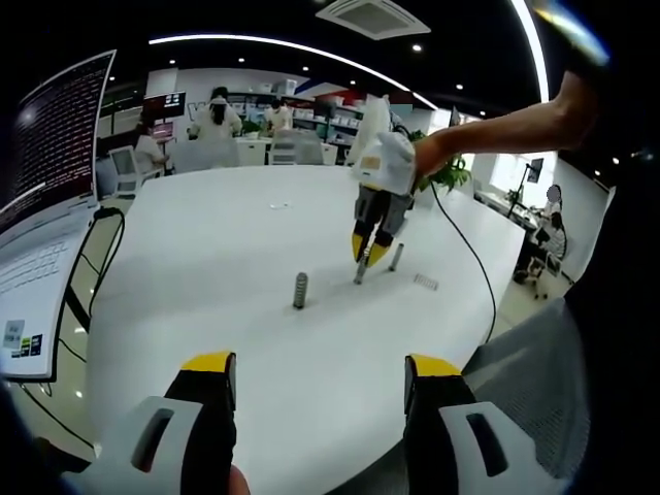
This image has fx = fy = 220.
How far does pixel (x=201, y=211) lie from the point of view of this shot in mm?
519 millimeters.
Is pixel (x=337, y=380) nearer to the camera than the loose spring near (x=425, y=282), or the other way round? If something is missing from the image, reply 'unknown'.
It's pixel (x=337, y=380).
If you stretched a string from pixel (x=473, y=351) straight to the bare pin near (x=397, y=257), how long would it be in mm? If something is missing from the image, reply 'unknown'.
229 millimeters or so.
